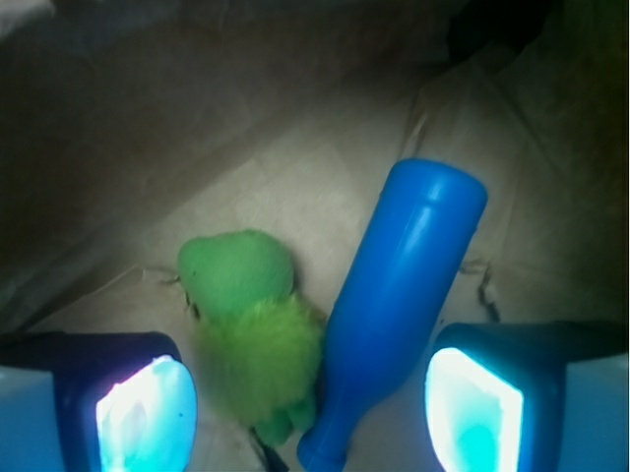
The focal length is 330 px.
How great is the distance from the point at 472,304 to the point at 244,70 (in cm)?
11.9

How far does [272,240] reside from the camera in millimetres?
107

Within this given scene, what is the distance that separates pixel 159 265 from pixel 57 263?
0.137 feet

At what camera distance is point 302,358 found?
9.8cm

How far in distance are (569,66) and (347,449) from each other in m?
0.154

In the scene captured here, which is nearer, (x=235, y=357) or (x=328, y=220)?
(x=235, y=357)

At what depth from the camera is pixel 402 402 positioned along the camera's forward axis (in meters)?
0.118

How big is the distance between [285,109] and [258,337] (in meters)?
0.085

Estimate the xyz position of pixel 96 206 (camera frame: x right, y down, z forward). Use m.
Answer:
(-0.077, -0.013, 0.120)

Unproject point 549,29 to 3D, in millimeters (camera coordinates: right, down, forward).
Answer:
(80, -68, 93)

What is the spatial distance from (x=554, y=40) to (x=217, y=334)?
143mm

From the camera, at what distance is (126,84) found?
9.5 centimetres

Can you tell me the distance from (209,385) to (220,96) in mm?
97

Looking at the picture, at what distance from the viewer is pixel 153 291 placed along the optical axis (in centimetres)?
12.8

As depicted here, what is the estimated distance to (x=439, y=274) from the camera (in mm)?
98

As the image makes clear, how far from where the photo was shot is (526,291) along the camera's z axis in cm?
11.8

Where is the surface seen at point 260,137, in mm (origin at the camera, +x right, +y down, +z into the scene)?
(-15, -41, 127)

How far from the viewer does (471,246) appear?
0.399 feet

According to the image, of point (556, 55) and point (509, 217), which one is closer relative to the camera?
point (556, 55)

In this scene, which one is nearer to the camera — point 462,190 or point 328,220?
point 462,190

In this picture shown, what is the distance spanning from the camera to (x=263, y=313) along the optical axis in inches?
3.85
